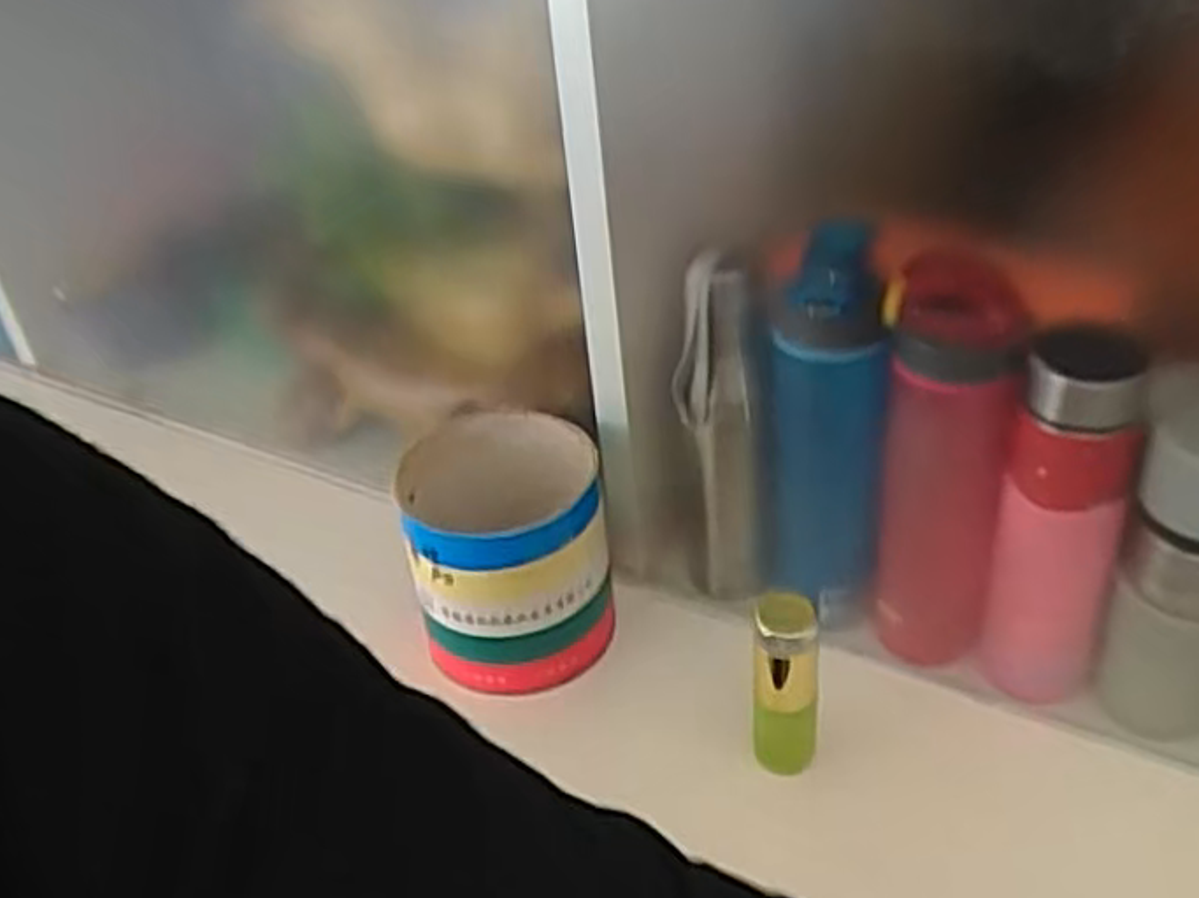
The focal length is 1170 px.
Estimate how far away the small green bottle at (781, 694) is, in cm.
60.8
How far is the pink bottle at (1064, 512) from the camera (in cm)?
62.9
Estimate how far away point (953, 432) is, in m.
0.61
